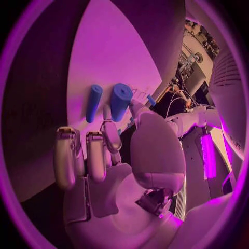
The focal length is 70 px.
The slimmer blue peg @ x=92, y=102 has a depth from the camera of 82 mm.
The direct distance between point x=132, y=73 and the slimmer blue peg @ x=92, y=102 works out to 83 mm.
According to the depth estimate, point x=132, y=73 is 116 mm from the camera.
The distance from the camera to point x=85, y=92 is 78 mm.
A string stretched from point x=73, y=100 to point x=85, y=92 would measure 18 mm.
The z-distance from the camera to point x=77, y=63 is 47 mm.
